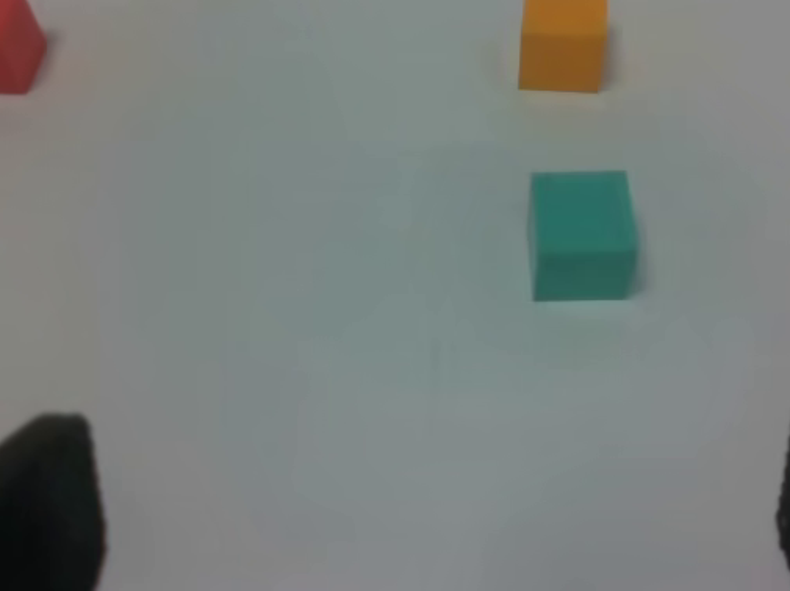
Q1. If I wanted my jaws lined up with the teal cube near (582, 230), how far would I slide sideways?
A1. 7.9 centimeters to the right

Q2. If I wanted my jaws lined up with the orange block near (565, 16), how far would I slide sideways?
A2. 8.7 centimeters to the right

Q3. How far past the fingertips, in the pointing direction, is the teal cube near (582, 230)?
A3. 25.0 centimeters

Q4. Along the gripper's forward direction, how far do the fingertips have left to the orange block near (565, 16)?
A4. 35.6 centimeters

